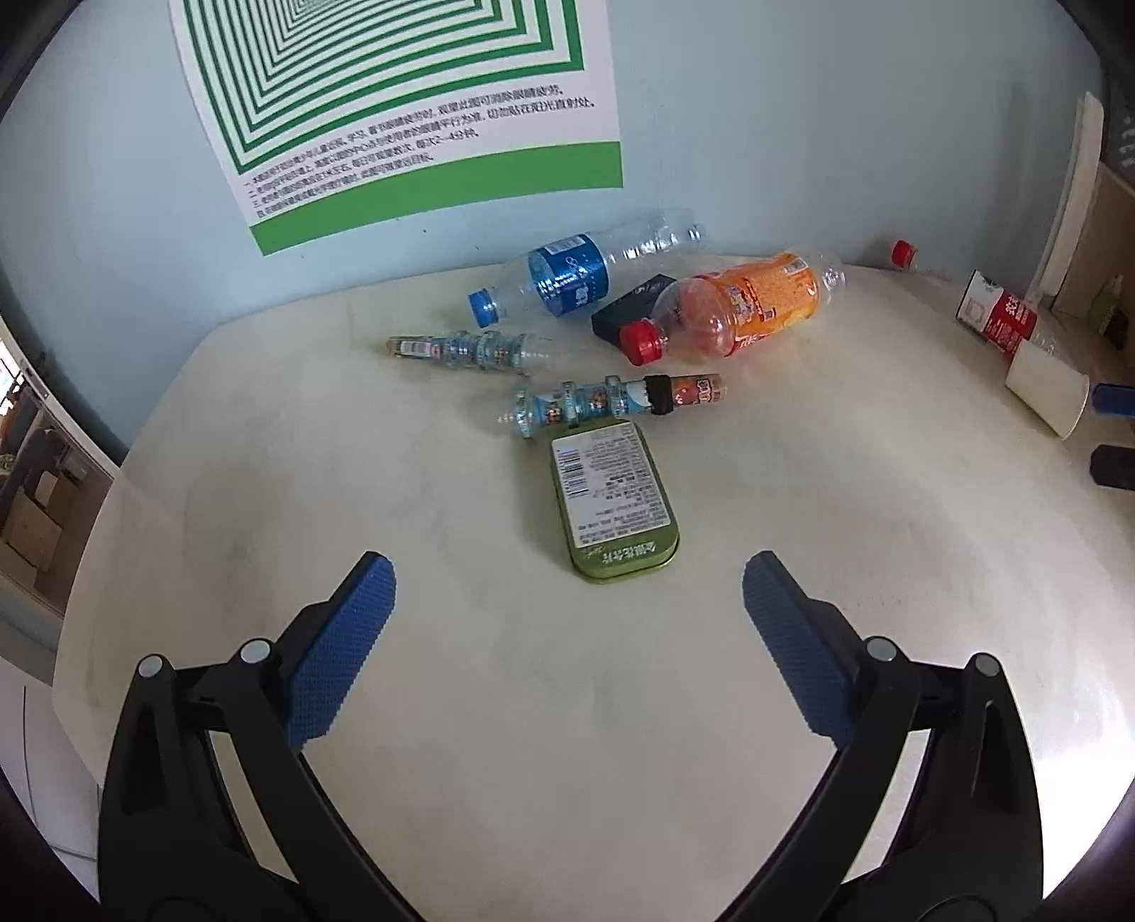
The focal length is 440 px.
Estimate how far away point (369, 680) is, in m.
0.203
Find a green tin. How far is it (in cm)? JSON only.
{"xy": [613, 500], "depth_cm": 22.8}
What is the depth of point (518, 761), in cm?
17.1
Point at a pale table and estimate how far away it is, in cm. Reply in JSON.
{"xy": [354, 709], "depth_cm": 19.2}
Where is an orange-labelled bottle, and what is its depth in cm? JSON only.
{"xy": [738, 304], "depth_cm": 27.1}
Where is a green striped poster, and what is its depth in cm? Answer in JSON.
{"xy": [398, 106], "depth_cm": 31.5}
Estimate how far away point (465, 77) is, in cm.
29.4
